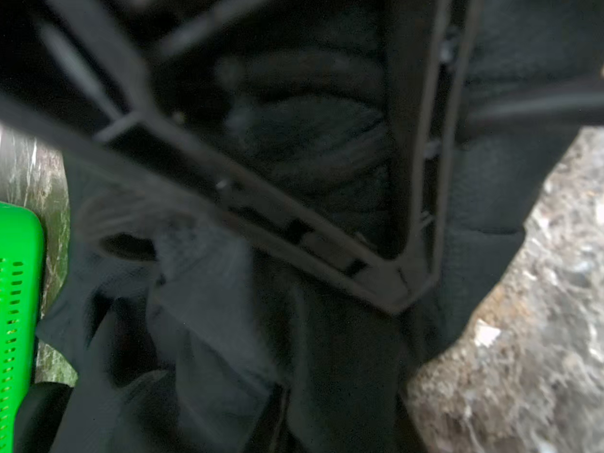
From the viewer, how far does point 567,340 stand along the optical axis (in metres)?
0.079

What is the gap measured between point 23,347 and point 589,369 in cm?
37.5

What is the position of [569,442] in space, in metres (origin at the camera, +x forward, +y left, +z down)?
(0.079, -0.070, 0.052)

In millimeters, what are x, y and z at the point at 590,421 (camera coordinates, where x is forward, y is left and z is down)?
(77, -73, 46)

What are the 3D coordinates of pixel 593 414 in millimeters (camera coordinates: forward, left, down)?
(76, -73, 44)

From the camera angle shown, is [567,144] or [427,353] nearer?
[567,144]

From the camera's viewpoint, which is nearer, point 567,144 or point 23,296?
point 567,144

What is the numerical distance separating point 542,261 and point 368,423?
6.0 centimetres

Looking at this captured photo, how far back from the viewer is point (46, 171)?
1.027 ft

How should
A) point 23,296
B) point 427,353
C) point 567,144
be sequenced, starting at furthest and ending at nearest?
1. point 23,296
2. point 427,353
3. point 567,144

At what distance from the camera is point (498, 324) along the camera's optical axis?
89 millimetres

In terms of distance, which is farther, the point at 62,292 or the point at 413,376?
the point at 62,292

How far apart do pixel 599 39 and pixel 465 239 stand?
0.172ft

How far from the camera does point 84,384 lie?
18.6cm

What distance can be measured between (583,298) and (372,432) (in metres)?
0.062

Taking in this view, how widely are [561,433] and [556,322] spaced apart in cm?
2.7

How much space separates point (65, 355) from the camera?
0.814ft

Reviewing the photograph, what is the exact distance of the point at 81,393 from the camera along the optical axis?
18.6cm

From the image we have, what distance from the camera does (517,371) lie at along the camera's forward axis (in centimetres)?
8.6

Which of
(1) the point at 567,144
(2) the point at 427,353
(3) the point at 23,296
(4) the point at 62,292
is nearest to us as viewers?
(1) the point at 567,144

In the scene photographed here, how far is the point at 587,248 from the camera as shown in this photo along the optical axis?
7.6 cm

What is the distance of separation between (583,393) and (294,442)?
0.074 metres

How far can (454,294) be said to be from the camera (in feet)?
0.289
